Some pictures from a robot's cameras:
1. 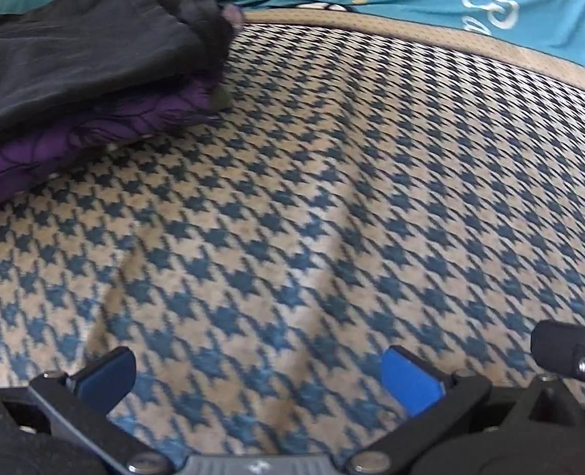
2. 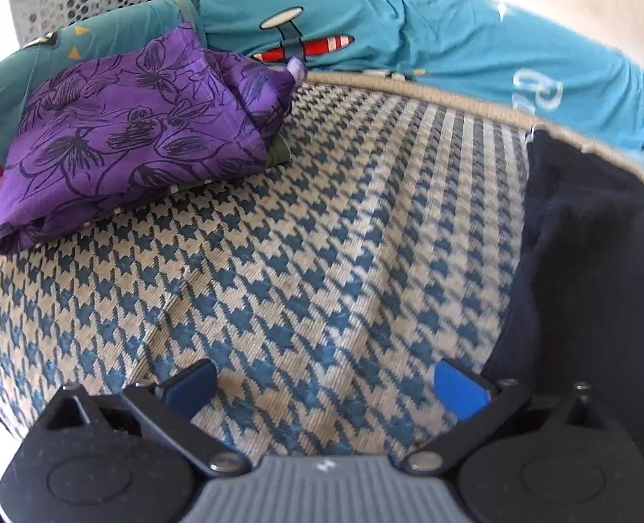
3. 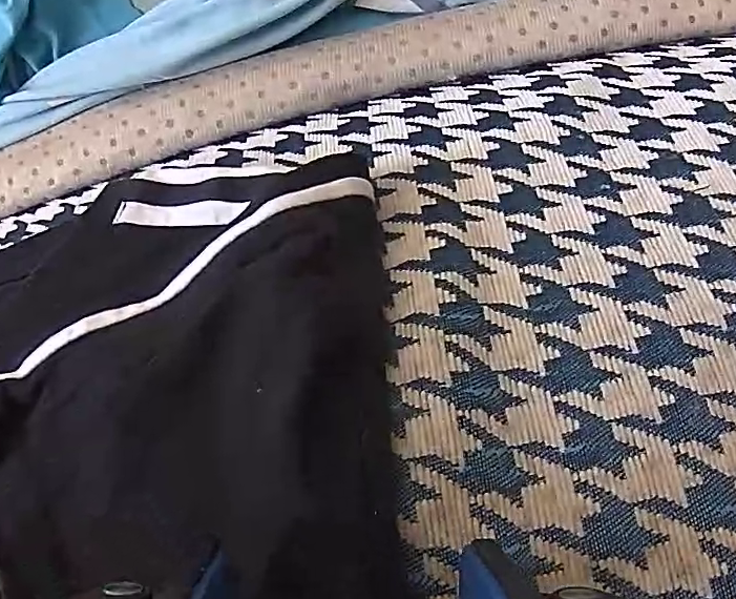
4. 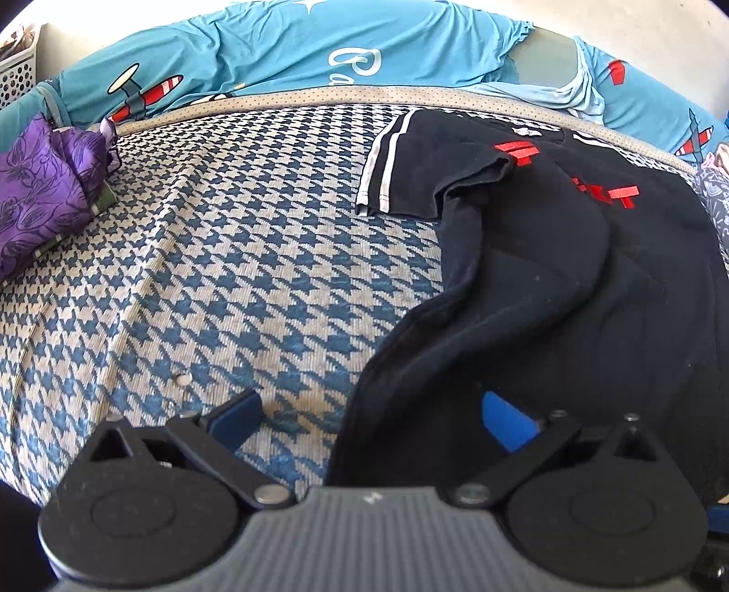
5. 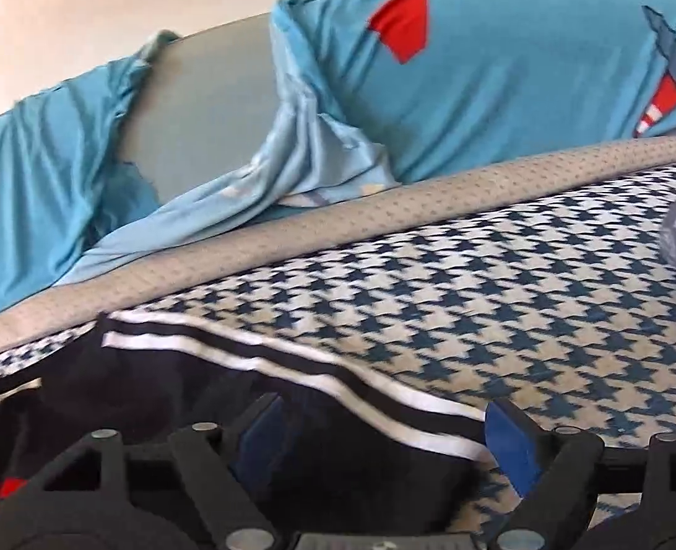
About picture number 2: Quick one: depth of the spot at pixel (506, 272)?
Around 208 millimetres.
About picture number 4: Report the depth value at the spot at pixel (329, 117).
Around 367 millimetres.
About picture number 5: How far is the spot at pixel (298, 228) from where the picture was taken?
Around 326 millimetres.
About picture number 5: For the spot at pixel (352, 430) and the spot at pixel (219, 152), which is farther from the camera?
The spot at pixel (219, 152).
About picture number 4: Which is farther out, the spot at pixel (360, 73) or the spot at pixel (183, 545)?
The spot at pixel (360, 73).
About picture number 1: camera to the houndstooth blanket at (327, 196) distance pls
Around 222 millimetres.
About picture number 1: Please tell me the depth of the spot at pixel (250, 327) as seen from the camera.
Around 170 millimetres.
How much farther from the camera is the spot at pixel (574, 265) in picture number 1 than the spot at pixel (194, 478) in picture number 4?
139 millimetres.
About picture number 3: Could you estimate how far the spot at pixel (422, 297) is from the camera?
Around 215 millimetres.
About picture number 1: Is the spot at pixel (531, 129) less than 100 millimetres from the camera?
No.
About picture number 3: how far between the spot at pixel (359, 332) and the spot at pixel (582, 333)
Around 58 millimetres.
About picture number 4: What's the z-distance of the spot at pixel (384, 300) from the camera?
Around 197 millimetres.
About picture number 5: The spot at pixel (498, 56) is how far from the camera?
Around 331 millimetres.
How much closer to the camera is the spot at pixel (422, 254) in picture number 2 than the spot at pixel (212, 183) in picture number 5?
115 millimetres.
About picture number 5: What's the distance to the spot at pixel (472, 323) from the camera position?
Around 247 millimetres.
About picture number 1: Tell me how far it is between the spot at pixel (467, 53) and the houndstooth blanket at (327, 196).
Around 333 millimetres.
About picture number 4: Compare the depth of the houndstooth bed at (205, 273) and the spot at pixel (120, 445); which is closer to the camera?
The spot at pixel (120, 445).
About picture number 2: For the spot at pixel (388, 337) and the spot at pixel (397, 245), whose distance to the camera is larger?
The spot at pixel (397, 245).
